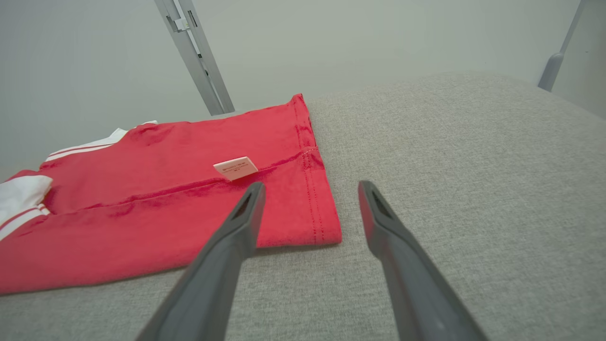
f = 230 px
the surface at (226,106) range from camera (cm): 69.1
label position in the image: (235,168)
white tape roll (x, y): white tape roll not visible
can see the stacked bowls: false
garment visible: true
